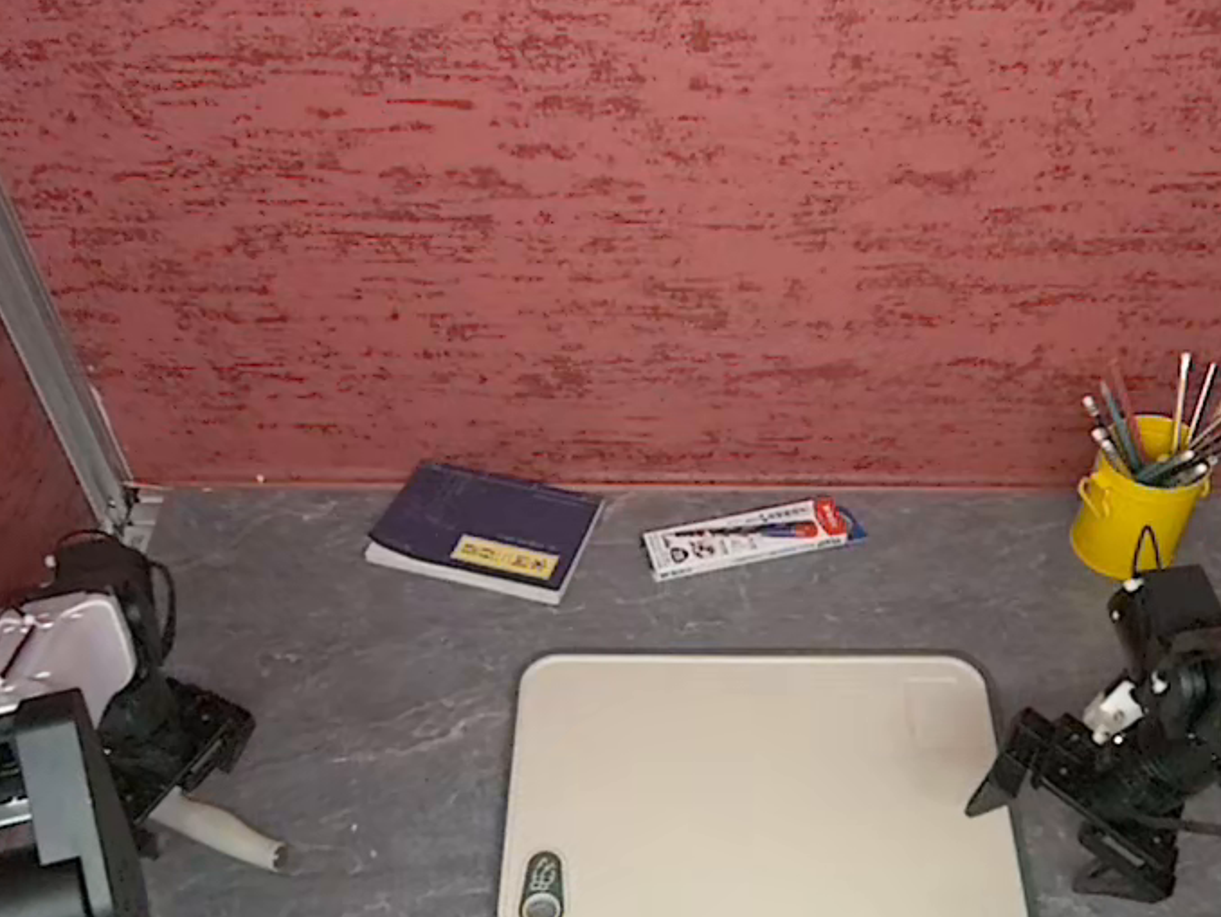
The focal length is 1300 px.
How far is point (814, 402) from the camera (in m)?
1.198
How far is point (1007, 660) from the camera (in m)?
1.121
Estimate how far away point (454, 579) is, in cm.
116.0
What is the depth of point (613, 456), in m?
1.245
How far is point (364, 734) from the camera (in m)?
1.063
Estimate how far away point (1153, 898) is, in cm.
84.5
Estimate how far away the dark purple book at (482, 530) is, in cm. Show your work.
Endpoints: (386, 507), (578, 554)
Actual size ≈ 18.9 cm
Size in the image = √((578 − 386)² + (554 − 507)²) = 198 px
Distance = focal length × actual size / size in the image = 1300 × 18.9 / 198 = 124.1 cm
